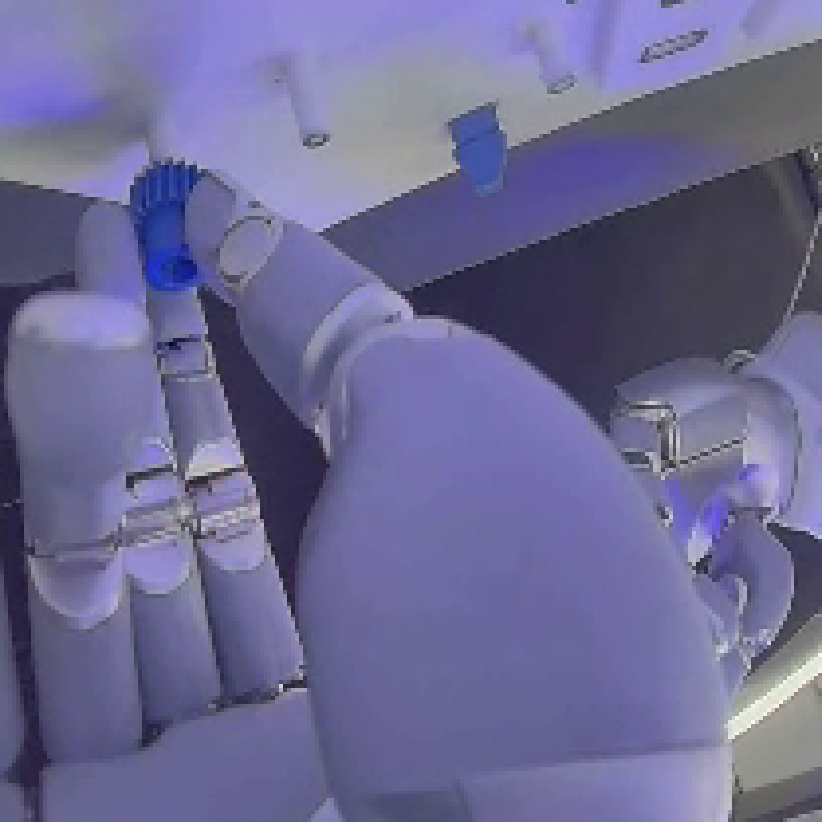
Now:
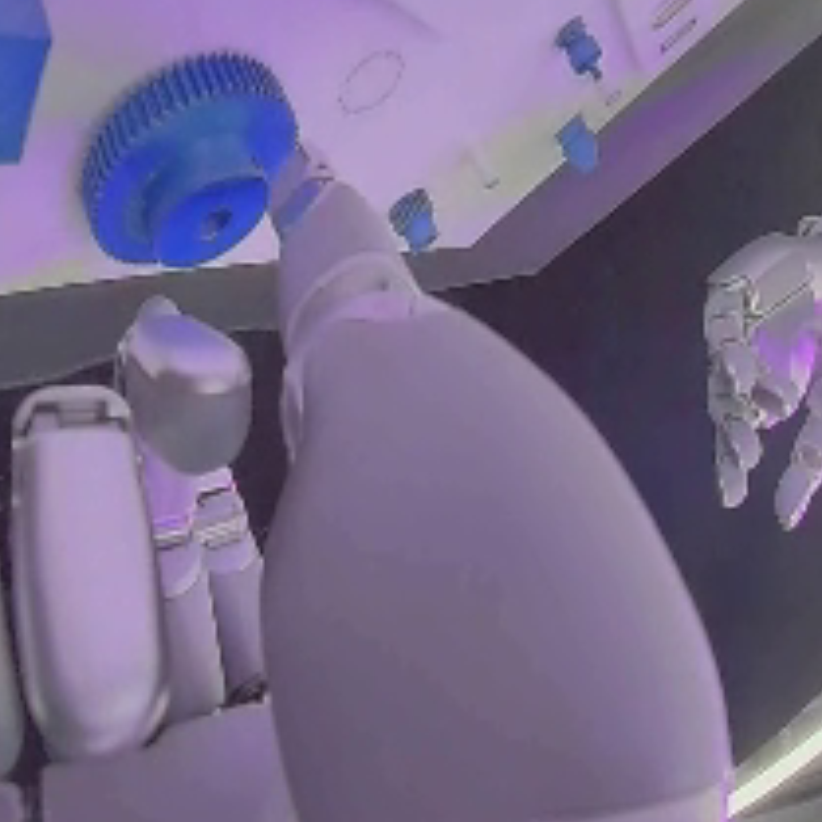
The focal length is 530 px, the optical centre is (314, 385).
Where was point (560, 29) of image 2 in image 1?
out of view
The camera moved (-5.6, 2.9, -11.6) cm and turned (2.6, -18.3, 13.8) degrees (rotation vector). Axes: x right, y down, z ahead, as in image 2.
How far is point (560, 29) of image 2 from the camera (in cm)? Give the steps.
Match in image 1: out of view, so can't triangulate
Estimated depth ≈ 19.0 cm
